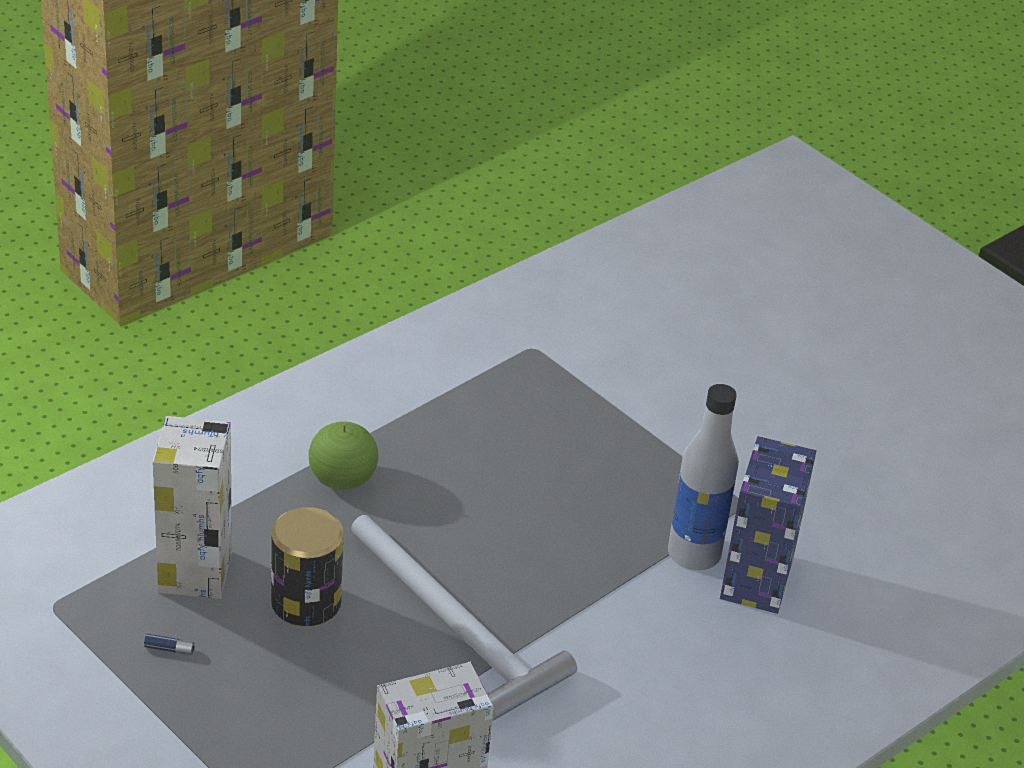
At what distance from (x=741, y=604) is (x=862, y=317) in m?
0.549

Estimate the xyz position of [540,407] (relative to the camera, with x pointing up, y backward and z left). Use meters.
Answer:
(-0.028, -2.663, -0.034)

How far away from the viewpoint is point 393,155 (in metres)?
4.389

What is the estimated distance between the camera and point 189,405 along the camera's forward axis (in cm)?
379.1

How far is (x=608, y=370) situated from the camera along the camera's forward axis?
2.726 m

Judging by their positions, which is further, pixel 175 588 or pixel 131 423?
pixel 131 423

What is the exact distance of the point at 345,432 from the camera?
2.497 meters

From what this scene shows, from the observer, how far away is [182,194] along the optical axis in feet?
12.651

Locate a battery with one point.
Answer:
(169, 644)

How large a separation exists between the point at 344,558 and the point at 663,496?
376 mm

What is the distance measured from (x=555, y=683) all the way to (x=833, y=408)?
584mm

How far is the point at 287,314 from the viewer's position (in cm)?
399.3

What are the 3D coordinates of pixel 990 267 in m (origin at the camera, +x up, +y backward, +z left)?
(0.152, -2.941, -0.624)

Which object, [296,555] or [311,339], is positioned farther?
[311,339]

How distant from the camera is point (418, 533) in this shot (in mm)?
2487

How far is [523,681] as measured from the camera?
2297mm

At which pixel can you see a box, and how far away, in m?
(193, 506), 2.304 m

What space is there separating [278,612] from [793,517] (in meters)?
0.547

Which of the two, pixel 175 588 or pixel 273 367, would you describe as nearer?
pixel 175 588
